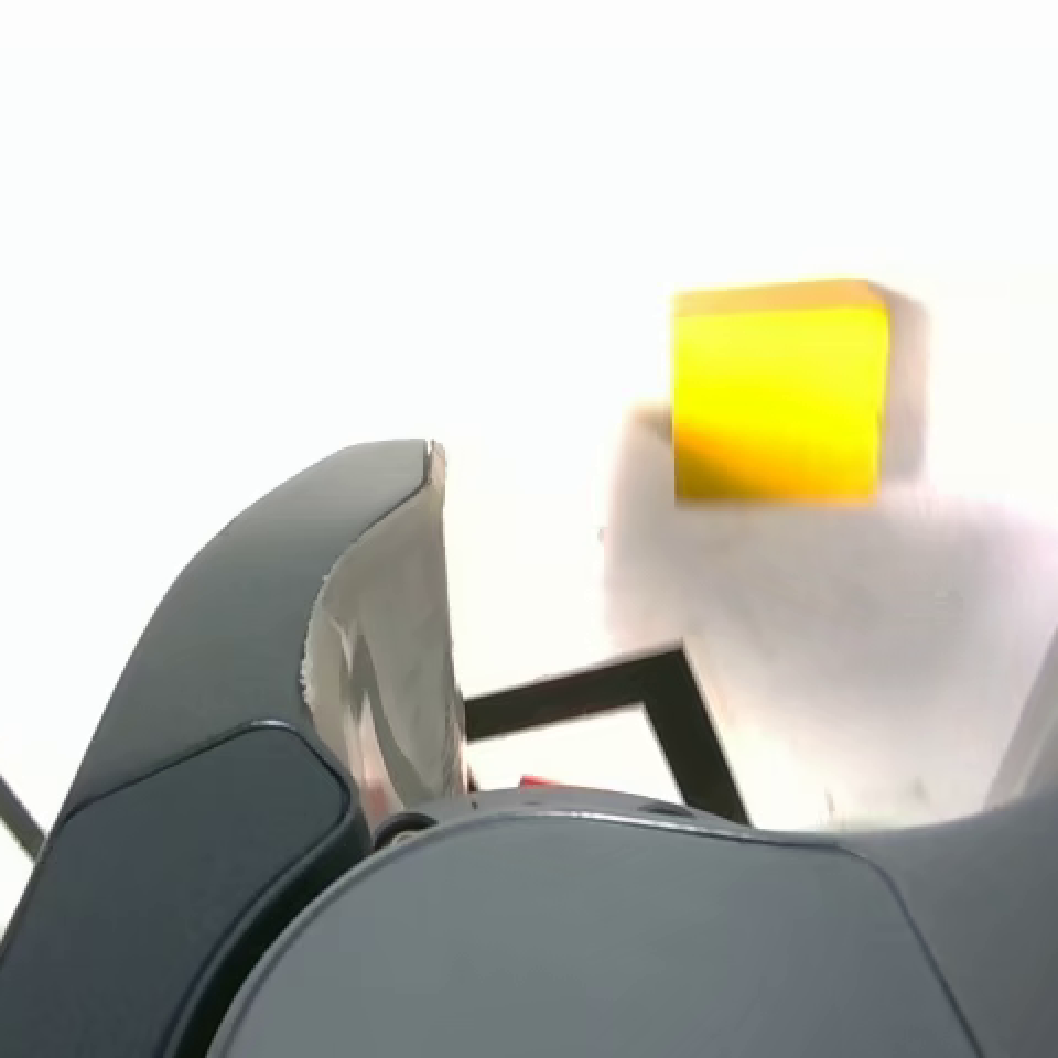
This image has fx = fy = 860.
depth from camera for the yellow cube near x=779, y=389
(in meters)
roughly 0.183m

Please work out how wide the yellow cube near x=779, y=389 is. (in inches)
roughly 1.7in

